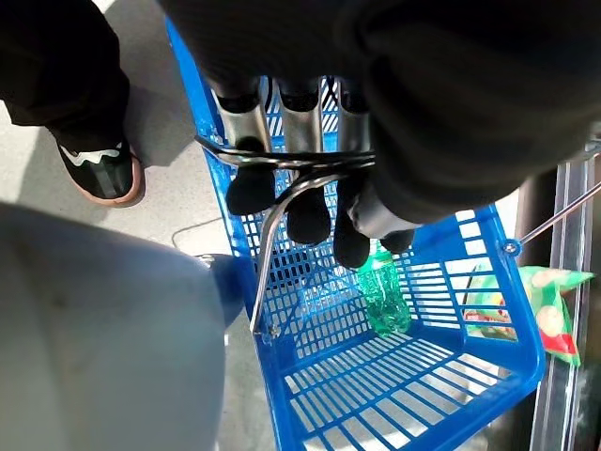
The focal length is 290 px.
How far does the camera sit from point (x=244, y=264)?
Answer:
28.0 cm
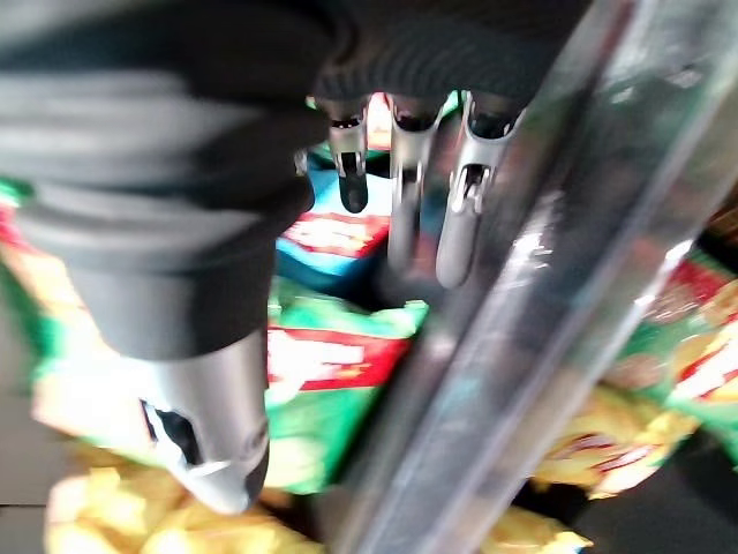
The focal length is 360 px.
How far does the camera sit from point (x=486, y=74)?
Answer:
7.8 cm
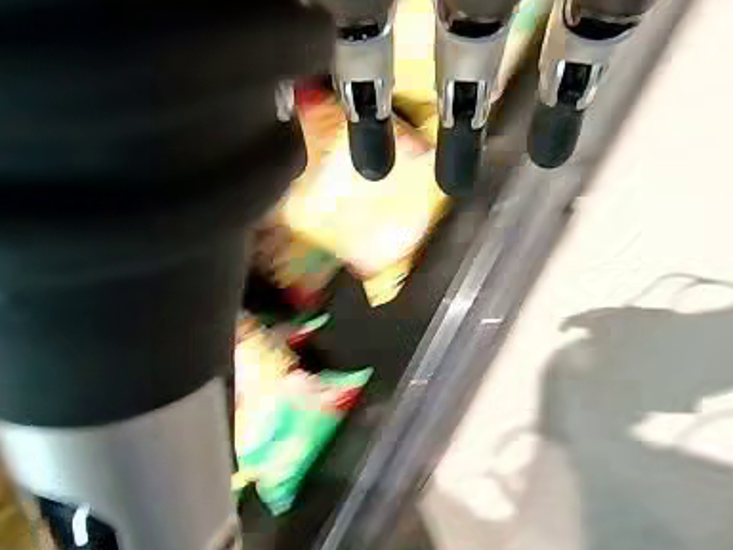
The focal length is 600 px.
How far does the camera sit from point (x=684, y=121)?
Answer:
63.3 cm
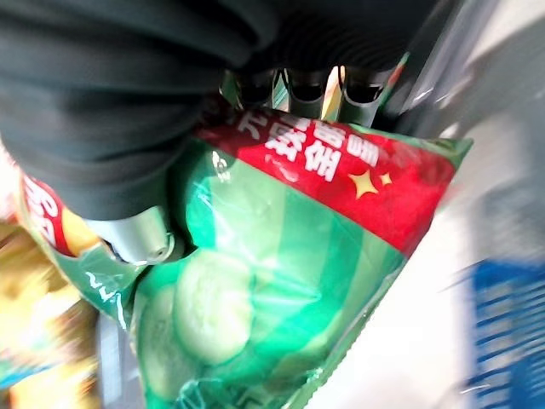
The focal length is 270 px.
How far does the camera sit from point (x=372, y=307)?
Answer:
9.3 cm
